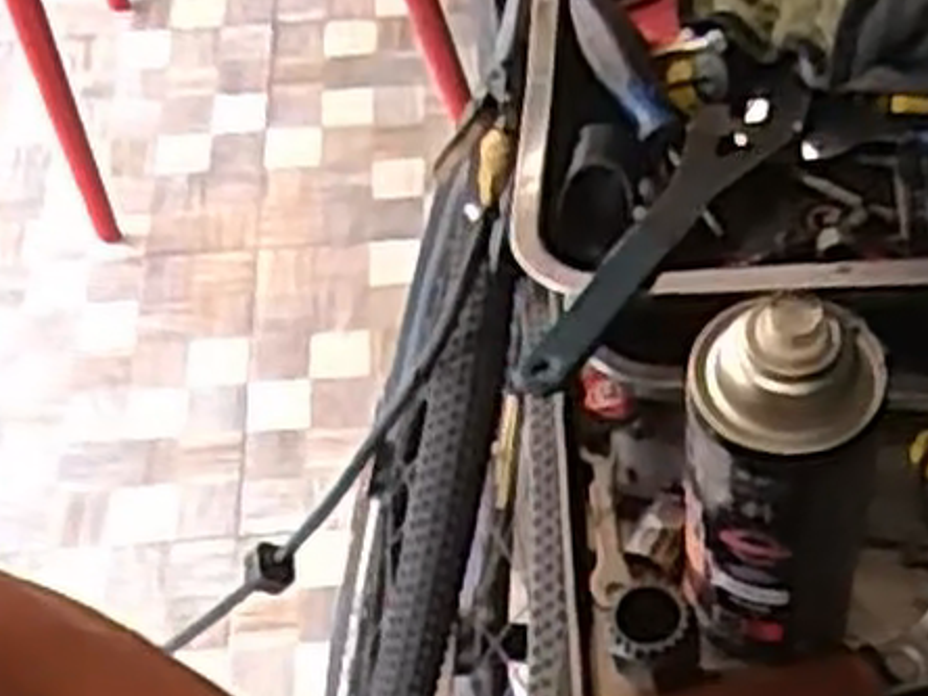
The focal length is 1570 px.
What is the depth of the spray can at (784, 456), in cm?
55.3
